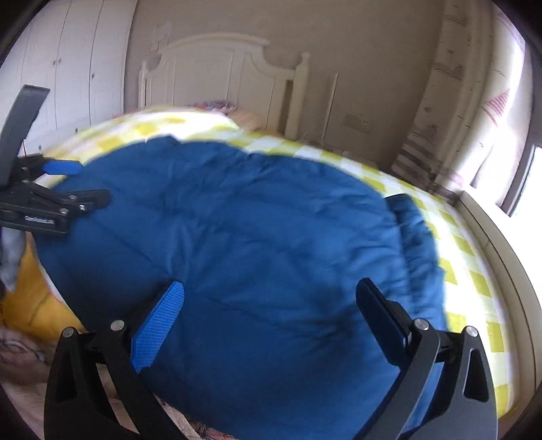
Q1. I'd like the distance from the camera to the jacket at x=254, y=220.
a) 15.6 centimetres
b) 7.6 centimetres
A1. a)

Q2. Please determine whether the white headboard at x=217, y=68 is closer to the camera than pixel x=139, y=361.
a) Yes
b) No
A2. b)

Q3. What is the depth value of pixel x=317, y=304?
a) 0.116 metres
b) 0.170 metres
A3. a)

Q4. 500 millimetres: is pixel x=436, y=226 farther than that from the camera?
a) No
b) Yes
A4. a)

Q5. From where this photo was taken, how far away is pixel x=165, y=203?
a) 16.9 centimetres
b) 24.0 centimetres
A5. a)

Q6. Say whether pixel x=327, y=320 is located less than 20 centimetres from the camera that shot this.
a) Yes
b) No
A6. a)

